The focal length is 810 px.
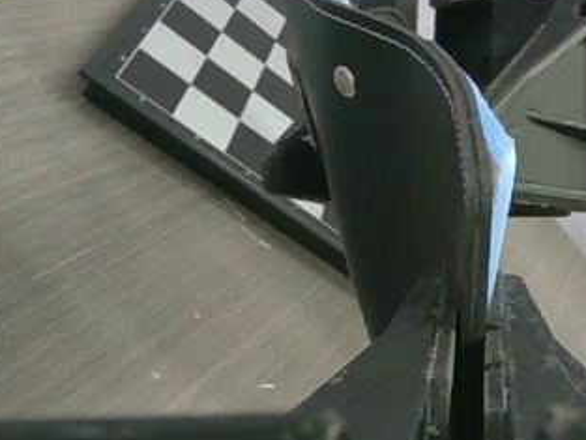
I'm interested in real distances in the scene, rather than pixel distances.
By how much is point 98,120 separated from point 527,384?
0.41 meters

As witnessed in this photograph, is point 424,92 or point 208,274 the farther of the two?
point 208,274

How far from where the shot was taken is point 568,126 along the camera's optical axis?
0.758 ft

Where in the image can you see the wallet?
[390, 137]

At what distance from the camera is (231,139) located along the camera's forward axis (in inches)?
19.77

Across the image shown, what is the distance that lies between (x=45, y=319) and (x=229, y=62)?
0.23m

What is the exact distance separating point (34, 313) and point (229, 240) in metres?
0.13

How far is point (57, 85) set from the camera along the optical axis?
47.1 centimetres

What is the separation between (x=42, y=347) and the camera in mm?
377

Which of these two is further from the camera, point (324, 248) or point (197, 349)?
point (324, 248)

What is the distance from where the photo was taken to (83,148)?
456 mm

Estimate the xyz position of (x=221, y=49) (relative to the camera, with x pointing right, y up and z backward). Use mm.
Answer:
(-43, 112, -550)

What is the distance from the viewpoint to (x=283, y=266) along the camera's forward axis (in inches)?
19.51

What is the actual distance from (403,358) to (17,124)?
375 mm

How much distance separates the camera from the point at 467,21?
30.5 cm

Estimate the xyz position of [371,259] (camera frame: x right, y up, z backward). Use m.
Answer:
(0.016, -0.008, -0.161)

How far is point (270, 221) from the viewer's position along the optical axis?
0.51 m

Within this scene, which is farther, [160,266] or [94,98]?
[94,98]
